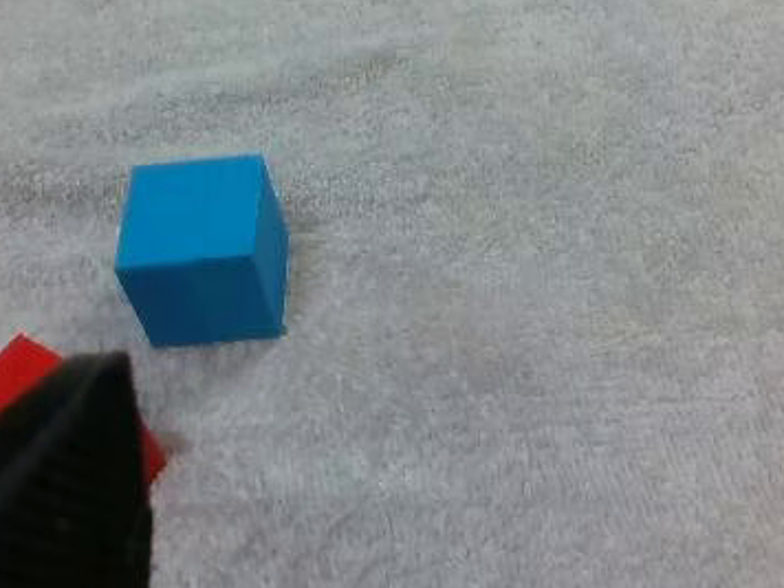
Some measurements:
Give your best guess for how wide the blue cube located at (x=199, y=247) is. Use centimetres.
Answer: 5 cm
